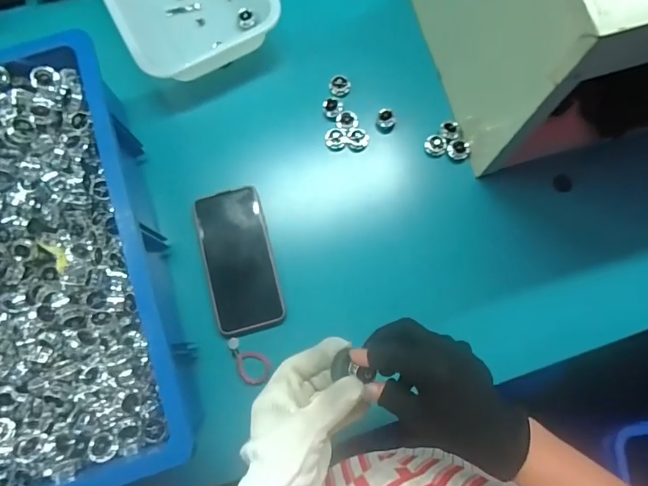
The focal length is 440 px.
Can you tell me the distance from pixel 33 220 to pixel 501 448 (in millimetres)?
516

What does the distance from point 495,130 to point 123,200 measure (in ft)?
1.436

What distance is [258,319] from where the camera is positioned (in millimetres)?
515

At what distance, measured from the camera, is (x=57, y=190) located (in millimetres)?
477

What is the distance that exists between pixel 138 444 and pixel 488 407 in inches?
12.71

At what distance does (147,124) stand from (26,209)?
19.3 cm

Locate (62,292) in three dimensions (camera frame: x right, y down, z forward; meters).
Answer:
(-0.270, 0.052, 0.463)

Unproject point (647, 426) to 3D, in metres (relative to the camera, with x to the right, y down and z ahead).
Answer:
(0.659, 0.374, 0.863)

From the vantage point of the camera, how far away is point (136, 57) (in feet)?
1.795

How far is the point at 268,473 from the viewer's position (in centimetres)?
31.1

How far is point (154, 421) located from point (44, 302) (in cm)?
16.9

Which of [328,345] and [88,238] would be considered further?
[88,238]

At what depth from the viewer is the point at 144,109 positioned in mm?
612

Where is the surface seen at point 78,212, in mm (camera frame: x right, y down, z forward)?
(-264, -33, 483)

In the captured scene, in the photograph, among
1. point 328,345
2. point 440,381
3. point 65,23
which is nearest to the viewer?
point 440,381

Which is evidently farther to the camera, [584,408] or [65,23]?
[584,408]

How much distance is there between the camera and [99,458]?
41.3 cm

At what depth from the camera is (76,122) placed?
0.476 meters

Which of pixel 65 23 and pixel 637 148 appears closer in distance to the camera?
pixel 637 148

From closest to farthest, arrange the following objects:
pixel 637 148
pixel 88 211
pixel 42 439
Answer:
pixel 42 439 → pixel 88 211 → pixel 637 148

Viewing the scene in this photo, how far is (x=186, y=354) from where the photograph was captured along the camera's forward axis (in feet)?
1.651

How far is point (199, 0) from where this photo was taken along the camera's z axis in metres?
0.634

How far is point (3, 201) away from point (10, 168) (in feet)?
0.148
